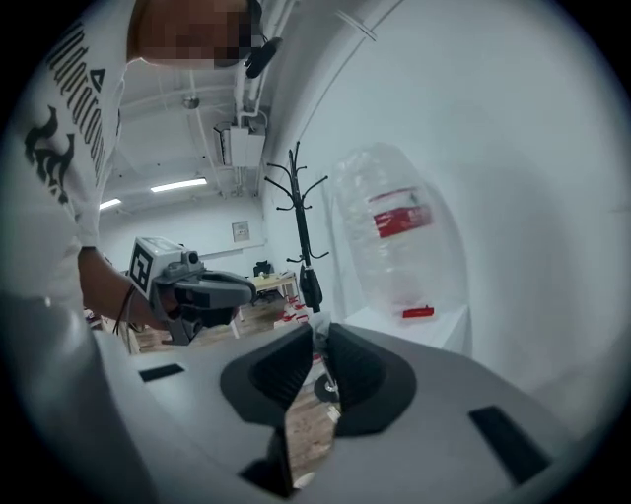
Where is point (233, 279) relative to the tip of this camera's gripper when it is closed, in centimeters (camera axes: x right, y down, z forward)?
(-10.5, -1.4, 7.4)

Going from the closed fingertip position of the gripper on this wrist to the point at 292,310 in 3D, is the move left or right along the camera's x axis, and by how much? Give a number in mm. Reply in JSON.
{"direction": "left", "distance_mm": 269}

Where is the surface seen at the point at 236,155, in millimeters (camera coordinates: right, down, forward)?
(-1424, -1665, 2156)

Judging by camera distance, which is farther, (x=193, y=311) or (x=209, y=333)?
(x=209, y=333)

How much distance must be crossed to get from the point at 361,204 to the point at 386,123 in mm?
466

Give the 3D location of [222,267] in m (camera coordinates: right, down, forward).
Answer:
(-2.917, 0.537, 4.094)

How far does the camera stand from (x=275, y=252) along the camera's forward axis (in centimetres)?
335.7

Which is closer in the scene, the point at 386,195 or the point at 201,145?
the point at 386,195

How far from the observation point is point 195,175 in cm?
294.3

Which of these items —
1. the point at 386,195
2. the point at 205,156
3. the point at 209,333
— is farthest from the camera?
the point at 205,156

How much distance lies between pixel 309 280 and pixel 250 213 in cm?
432.1

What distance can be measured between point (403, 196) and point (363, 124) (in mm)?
567

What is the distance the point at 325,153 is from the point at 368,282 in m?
0.915

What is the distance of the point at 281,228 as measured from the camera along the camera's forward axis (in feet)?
8.100

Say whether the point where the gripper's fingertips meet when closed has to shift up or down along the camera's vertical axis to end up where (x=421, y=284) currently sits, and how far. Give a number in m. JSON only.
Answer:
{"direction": "down", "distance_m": 0.033}

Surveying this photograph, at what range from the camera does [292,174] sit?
0.876 meters

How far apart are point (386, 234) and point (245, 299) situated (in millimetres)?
304

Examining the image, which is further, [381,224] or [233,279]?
[381,224]

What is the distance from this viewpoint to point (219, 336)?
2.089 m

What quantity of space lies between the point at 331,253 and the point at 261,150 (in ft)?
7.771

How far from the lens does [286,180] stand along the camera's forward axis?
1.832 meters

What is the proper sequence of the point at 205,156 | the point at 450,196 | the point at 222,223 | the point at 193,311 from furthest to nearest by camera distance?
1. the point at 222,223
2. the point at 205,156
3. the point at 450,196
4. the point at 193,311

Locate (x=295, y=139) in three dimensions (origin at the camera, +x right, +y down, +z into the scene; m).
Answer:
(-0.232, -1.160, 1.339)

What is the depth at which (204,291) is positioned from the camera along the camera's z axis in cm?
14.4

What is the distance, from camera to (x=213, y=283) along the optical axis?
0.156 m

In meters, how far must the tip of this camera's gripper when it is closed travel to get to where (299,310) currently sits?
1.564

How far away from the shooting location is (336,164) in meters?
0.393
